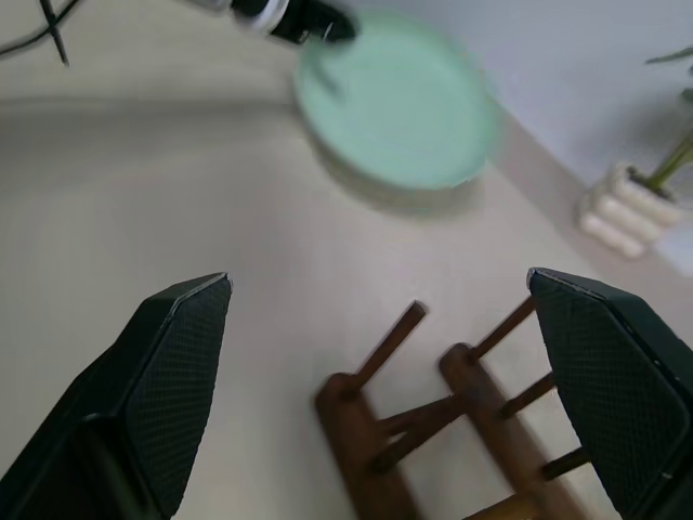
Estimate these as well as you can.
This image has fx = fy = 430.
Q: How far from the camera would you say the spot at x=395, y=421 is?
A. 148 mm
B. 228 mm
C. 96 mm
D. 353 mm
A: B
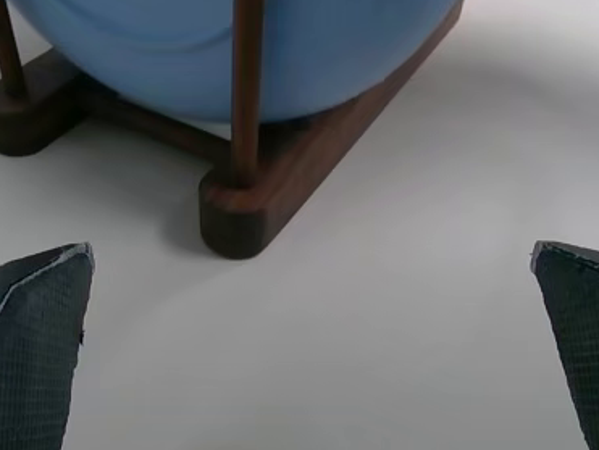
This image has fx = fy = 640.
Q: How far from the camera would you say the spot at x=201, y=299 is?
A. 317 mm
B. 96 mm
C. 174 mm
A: C
